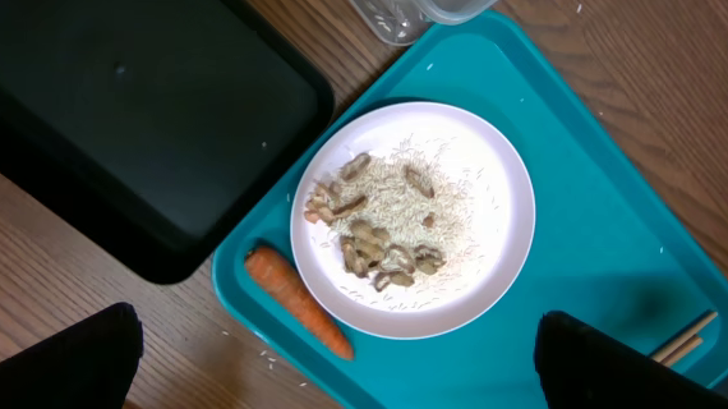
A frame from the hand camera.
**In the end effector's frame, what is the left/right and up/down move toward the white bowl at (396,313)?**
Right 1.8 inches, then down 6.9 inches

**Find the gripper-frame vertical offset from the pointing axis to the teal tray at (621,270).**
Down 6.1 inches

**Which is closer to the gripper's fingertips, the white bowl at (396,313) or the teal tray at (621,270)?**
The white bowl

